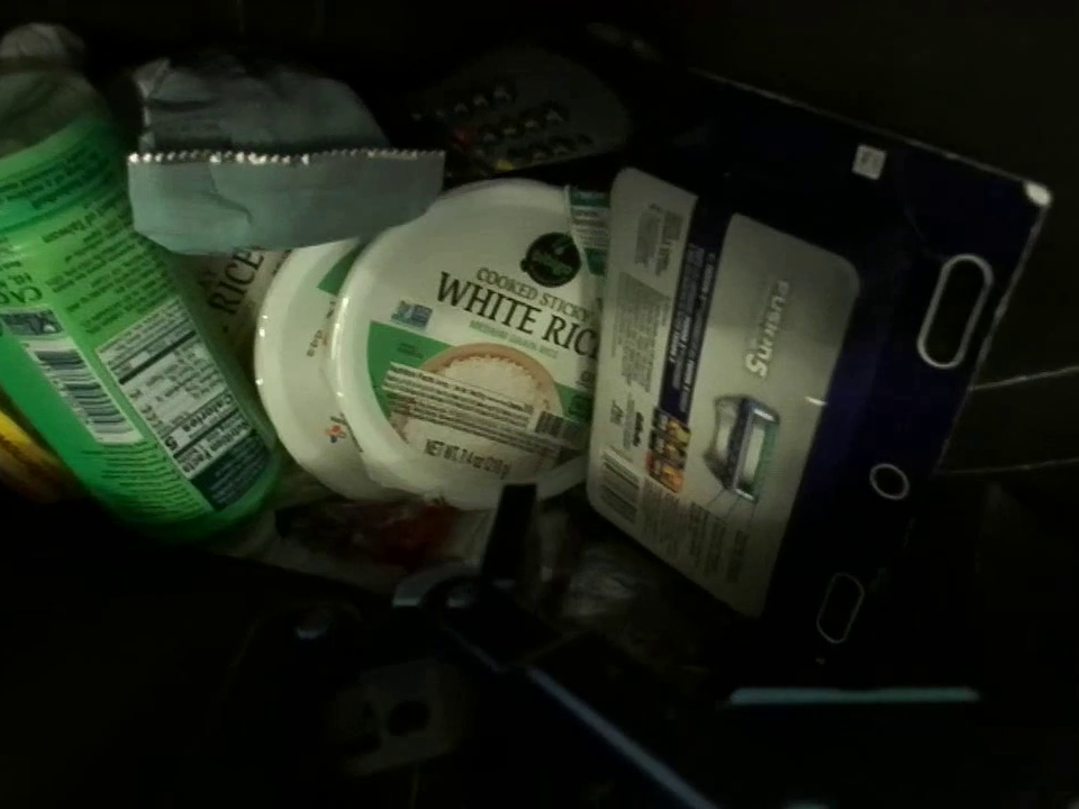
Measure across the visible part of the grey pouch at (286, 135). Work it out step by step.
Real size ≈ 5.7 cm
Opposite edges: (286, 66), (286, 248)
Size in the image = 248 - 66 = 182 px
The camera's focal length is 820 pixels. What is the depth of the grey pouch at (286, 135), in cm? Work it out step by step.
Distance from the camera = focal length × real size / size in the image = 820 × 5.7 / 182 = 25.7 cm
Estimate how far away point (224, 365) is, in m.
0.29
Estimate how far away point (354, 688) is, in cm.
10.6
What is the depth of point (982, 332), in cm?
20.8
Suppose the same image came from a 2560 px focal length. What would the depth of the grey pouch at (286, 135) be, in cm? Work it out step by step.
Distance from the camera = focal length × real size / size in the image = 2560 × 5.7 / 182 = 80.2 cm
